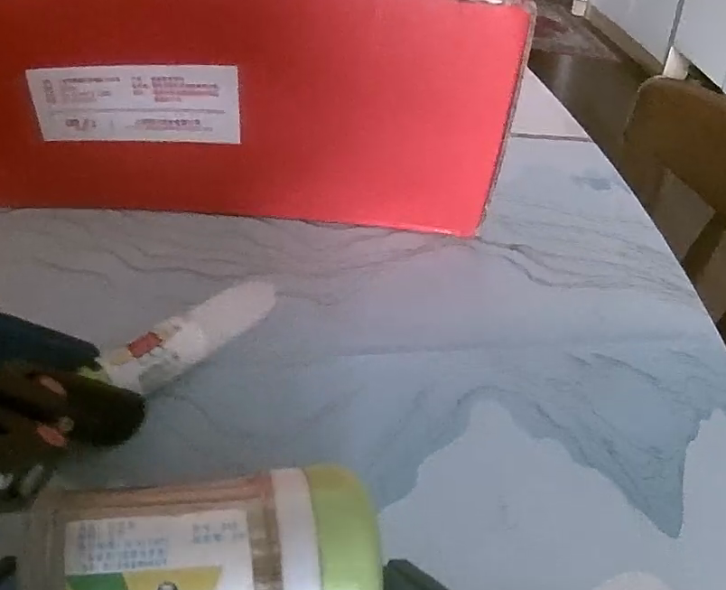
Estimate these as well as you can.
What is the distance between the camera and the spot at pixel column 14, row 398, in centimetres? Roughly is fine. The depth is 13 centimetres.
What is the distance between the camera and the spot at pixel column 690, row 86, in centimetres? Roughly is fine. The depth is 42 centimetres.
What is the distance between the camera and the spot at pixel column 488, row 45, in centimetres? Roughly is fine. The depth is 22 centimetres.
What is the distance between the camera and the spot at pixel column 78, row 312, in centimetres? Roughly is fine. The depth is 23 centimetres.
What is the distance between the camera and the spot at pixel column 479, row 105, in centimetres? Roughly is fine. The depth is 23 centimetres.
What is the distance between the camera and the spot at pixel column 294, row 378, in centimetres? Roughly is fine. The depth is 22 centimetres.
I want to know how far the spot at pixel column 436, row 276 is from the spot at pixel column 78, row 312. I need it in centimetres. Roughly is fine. That's roughly 14 centimetres.
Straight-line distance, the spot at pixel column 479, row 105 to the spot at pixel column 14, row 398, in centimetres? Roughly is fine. Approximately 18 centimetres.
